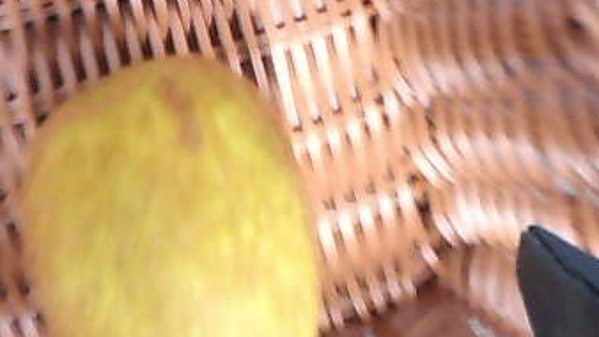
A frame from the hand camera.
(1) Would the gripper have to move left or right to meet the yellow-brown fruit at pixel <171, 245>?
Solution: For the yellow-brown fruit at pixel <171, 245>, it's left.
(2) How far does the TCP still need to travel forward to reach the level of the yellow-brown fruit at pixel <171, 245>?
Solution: Still 1.7 cm.
